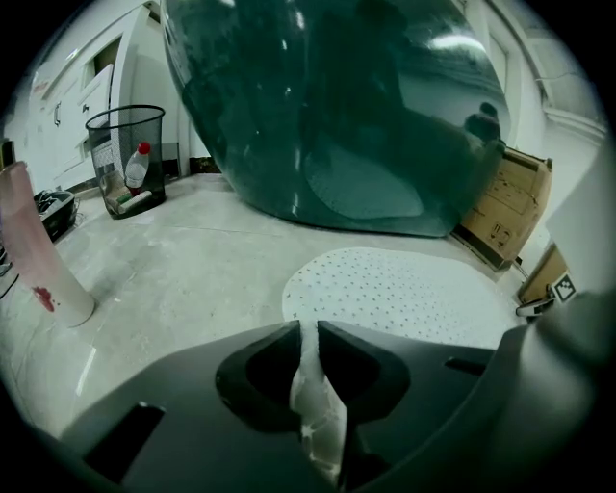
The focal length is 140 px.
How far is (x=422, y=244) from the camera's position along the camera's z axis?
0.39m

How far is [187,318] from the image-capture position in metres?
0.13

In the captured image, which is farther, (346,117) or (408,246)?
(408,246)

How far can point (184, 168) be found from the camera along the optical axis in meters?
0.63

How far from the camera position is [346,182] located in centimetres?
27.1

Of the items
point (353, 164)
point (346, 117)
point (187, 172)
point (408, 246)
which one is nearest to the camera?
point (346, 117)

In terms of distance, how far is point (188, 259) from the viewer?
0.653ft

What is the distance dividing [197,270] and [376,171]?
360 millimetres

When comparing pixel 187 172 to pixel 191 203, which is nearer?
pixel 191 203

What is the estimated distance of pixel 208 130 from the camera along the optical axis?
0.20 m

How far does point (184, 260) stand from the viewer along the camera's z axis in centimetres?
19.6

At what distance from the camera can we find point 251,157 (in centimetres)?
23.2

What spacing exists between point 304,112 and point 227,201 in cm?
32.6

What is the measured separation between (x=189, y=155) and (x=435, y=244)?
1262 millimetres

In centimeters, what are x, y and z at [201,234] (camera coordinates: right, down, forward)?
(-21.5, -2.6, 25.5)

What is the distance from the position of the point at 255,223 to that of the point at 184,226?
16.4cm

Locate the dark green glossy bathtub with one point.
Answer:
[337, 105]

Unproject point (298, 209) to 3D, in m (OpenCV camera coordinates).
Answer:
(-0.021, -0.080, 0.303)
